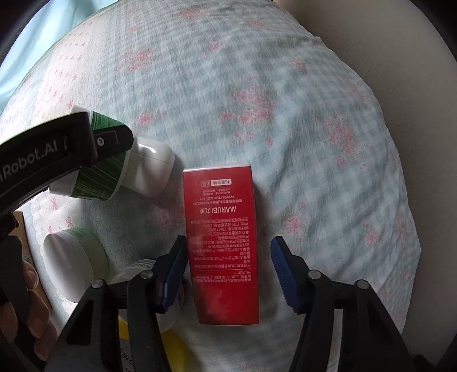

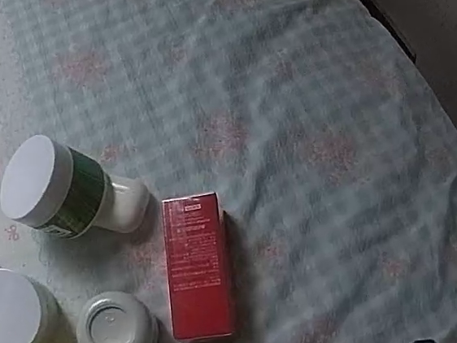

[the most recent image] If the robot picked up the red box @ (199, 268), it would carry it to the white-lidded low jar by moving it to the left in the frame.
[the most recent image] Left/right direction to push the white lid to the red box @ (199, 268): right.
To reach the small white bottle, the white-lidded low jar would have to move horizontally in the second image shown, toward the right.
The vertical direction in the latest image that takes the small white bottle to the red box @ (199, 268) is up.
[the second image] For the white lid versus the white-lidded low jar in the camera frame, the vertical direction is up.
